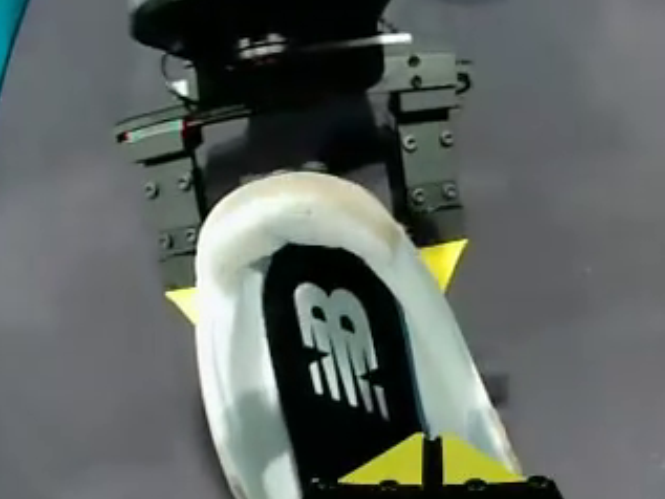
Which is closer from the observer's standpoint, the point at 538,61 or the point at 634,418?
the point at 634,418

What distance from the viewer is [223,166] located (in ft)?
0.786

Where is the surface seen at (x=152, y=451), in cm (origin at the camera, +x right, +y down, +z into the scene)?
(-10.4, 10.6, 21.2)

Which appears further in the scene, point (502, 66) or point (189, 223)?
point (502, 66)

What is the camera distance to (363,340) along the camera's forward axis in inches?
6.88

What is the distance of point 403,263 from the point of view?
4.68 inches

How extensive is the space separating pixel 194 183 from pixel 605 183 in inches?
8.57

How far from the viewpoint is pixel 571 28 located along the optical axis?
245 mm

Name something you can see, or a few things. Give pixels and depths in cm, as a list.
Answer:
- black insole (317, 351): 17.7 cm

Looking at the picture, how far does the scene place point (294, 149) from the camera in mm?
238

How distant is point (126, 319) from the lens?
227 millimetres

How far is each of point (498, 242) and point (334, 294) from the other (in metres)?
0.097

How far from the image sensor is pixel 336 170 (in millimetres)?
234

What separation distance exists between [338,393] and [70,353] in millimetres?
169

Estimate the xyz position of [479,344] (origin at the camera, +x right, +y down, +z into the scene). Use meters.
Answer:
(0.072, 0.048, 0.208)

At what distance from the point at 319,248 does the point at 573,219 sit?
14.3cm

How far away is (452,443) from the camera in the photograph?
10.3 centimetres
